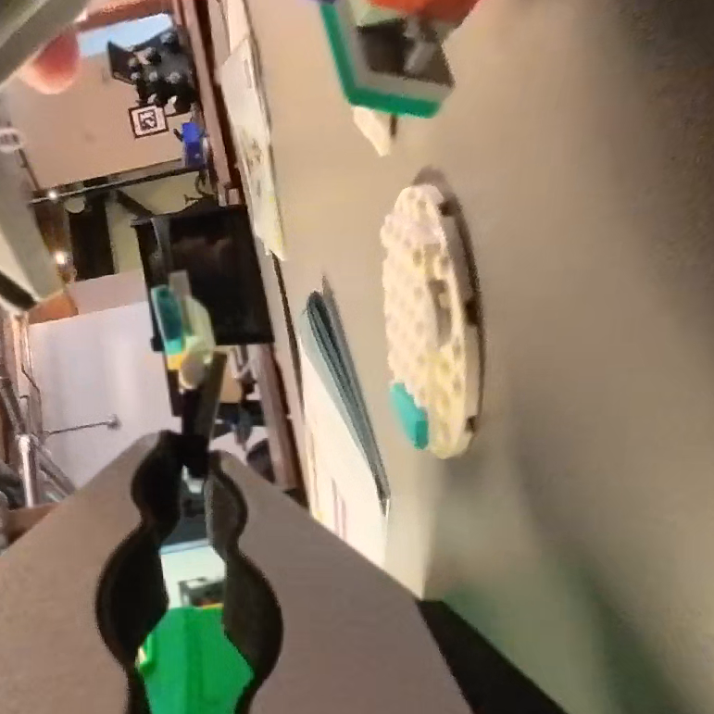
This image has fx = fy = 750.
For my depth test, please say which of the point at x=364, y=231 and the point at x=239, y=4 is the farther object.
the point at x=239, y=4
If I'm looking through this camera, how far away is the point at x=118, y=596?
0.089 m
What's the z-distance of the point at x=679, y=25 from the camera?
0.097 m
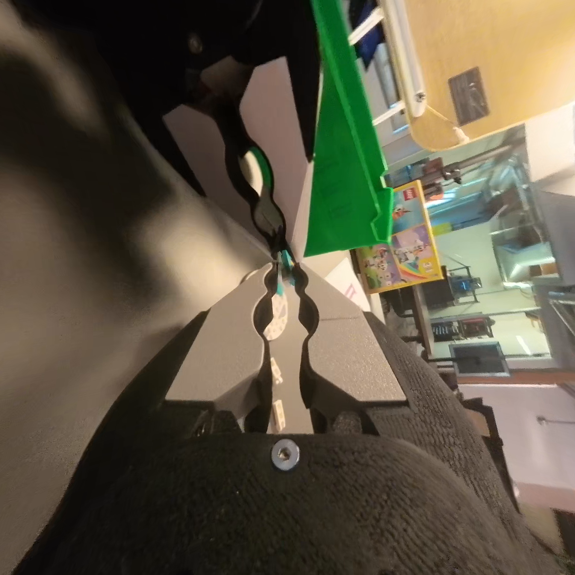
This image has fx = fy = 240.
For my depth test, please say which of the point at x=197, y=165 and the point at x=574, y=503 is the farther object.
the point at x=574, y=503
If I'm looking through this camera, how far away is the point at x=342, y=47?
0.322 m
What's the z-distance of the point at x=296, y=425 from the camera?
0.223 m
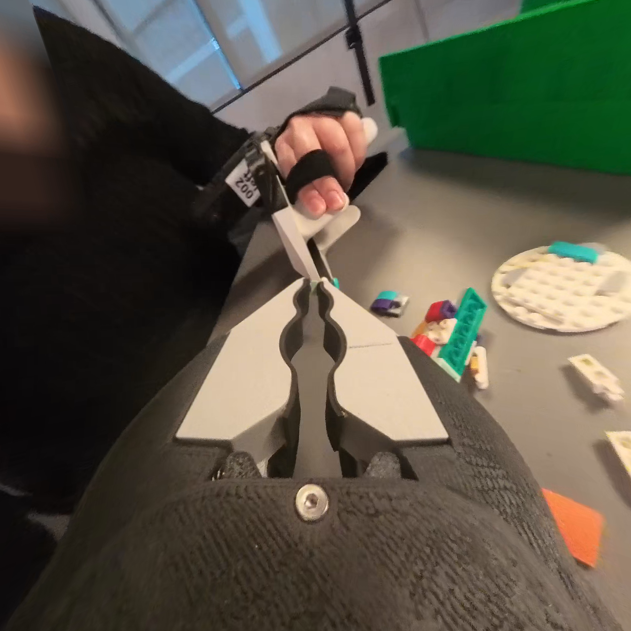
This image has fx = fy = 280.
For my depth test, please say which of the point at x=368, y=560 and the point at x=523, y=3 is the farther object.
the point at x=523, y=3
If I'm looking through this camera, how far away is the point at x=235, y=84?
2.367 m
What's the z-distance of the point at x=296, y=159 from the camera?
0.224 m
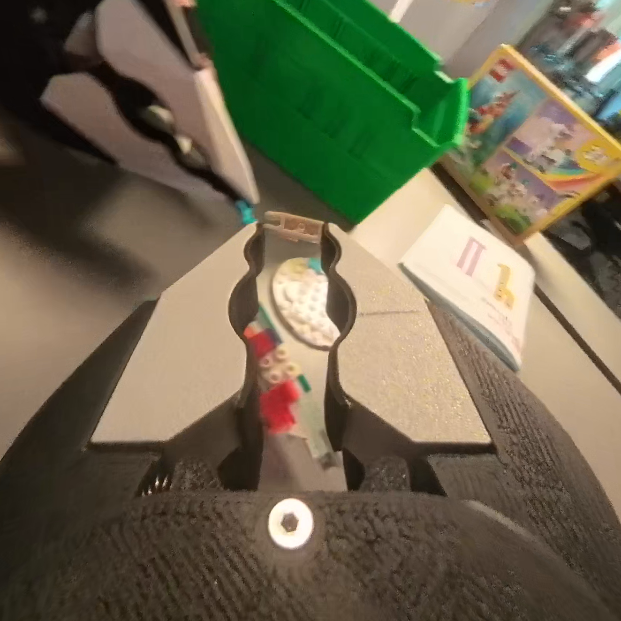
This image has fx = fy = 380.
For my depth test, please say which of the point at x=552, y=41 and the point at x=549, y=133 is the farther object.
the point at x=552, y=41
If I'm looking through this camera, how far away is the point at x=36, y=66?
0.143 m
What's the z-distance of the point at x=60, y=421 from the camera?
0.069 m
